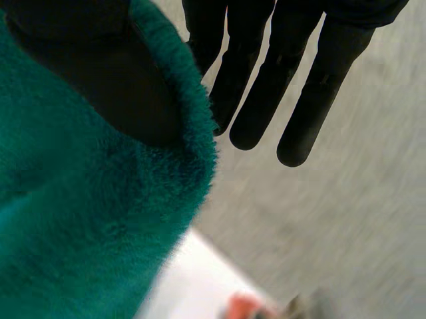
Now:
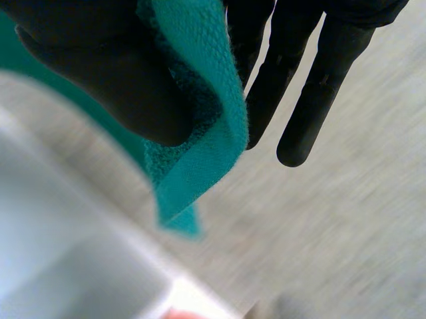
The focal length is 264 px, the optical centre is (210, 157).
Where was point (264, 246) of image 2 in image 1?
[303, 249]
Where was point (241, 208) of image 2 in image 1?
[285, 217]
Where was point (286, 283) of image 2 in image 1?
[321, 280]
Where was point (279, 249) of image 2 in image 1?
[315, 252]
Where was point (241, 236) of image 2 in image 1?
[284, 240]
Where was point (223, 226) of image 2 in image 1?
[269, 231]
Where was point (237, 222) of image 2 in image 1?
[281, 228]
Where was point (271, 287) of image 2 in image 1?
[308, 283]
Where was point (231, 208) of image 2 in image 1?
[276, 216]
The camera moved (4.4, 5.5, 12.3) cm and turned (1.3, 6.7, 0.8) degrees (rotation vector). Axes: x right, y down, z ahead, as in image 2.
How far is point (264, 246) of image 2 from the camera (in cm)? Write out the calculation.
Match in image 1: (303, 249)
Lens distortion: small
With the camera's turn undone = (303, 249) rotated by (-1.3, -6.7, -0.8) degrees = (271, 251)
Shift in x = 271 - 264 = 7 px, too small to triangulate
Estimated depth ≈ 50.9 cm
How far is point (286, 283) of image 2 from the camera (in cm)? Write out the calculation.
Match in image 1: (321, 280)
Lens distortion: small
With the camera's turn undone = (321, 280) rotated by (-1.3, -6.7, -0.8) degrees = (289, 281)
Shift in x = 289 - 286 = 3 px, too small to triangulate
Estimated depth ≈ 50.7 cm
